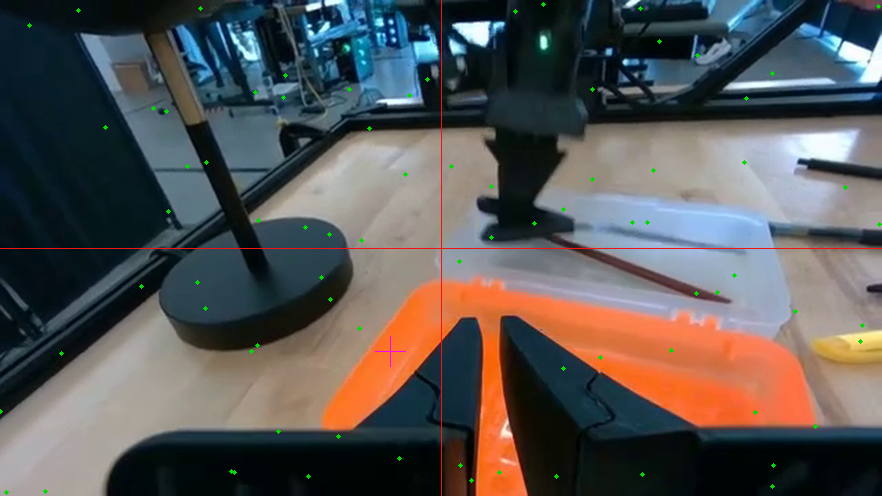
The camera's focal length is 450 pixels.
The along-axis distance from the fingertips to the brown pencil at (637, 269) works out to 8.6 inches.
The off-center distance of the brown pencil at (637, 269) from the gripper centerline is 5.4 inches right.
